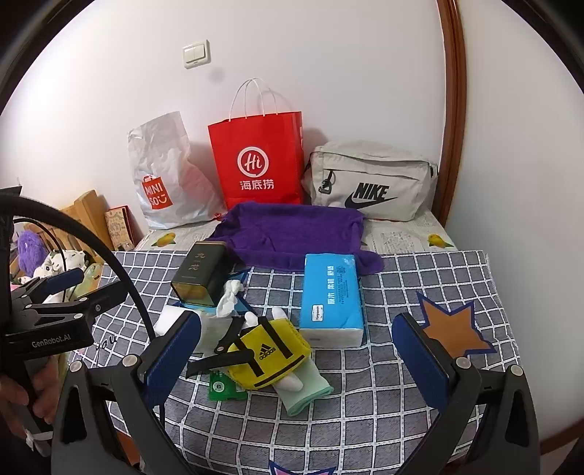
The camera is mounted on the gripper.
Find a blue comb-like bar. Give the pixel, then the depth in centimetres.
I can't answer that: there isn't a blue comb-like bar in the photo.
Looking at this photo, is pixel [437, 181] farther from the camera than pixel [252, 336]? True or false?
True
